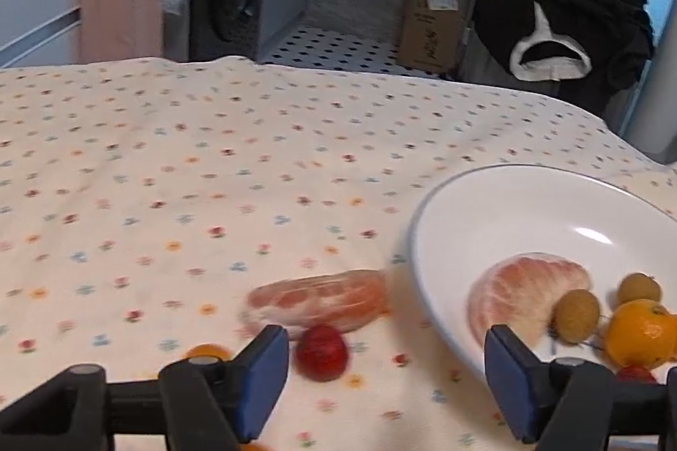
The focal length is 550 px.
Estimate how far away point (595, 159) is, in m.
0.46
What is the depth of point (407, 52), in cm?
247.6
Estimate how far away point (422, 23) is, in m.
2.39
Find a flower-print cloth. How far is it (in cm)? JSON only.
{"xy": [102, 187], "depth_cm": 30.0}
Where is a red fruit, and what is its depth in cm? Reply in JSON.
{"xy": [323, 352], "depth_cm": 22.6}
